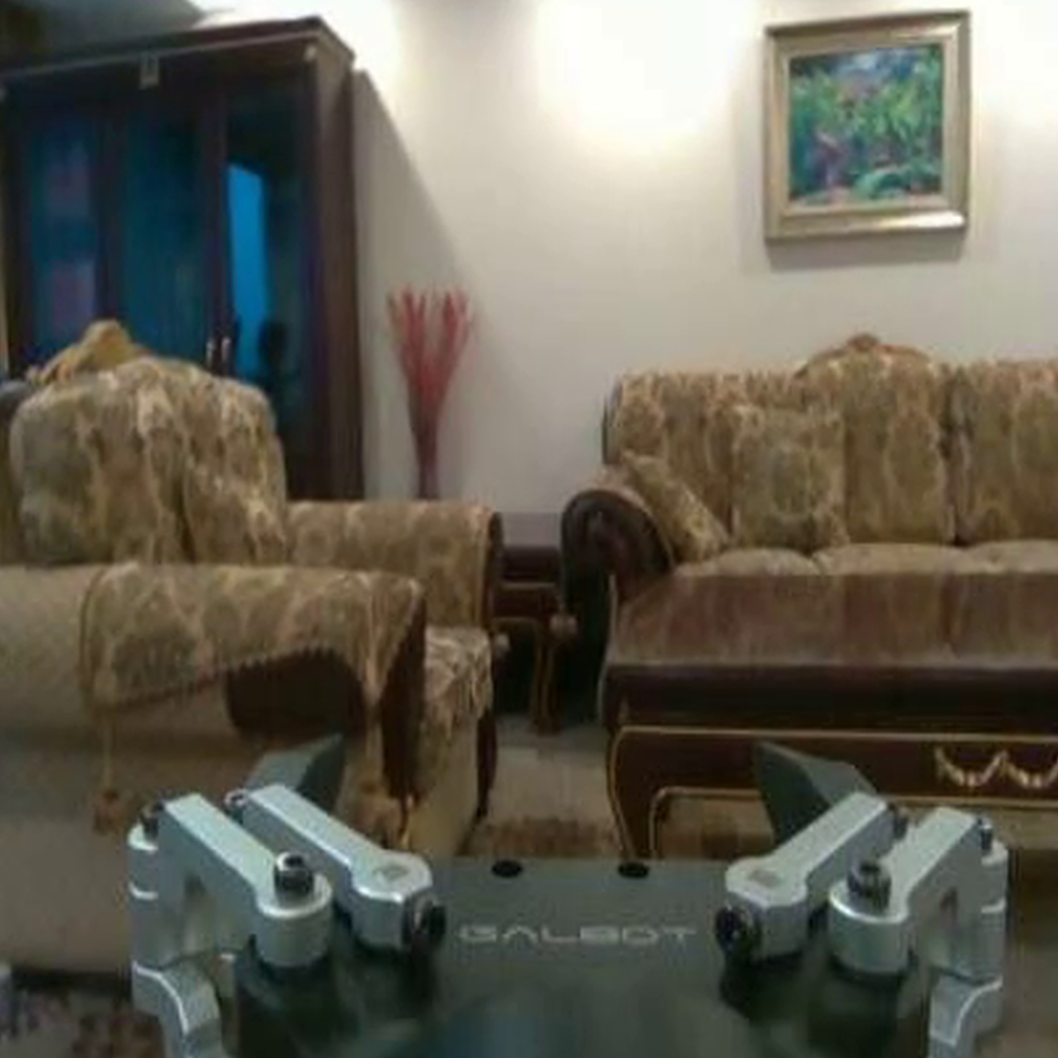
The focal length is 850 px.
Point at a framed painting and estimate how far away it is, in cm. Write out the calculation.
Location: (869, 98)
Edge pixels: (766, 125), (969, 125)
Size in the image = 969 - 766 = 203 px
True size: about 78.5 cm
Distance = focal length * true size / size in the image = 850 * 78.5 / 203 = 328.7 cm
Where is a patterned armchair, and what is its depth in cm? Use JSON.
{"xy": [146, 621], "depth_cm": 152.8}
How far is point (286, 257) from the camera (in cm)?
356.1
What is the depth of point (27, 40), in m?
4.01
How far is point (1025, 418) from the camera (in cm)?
308.4
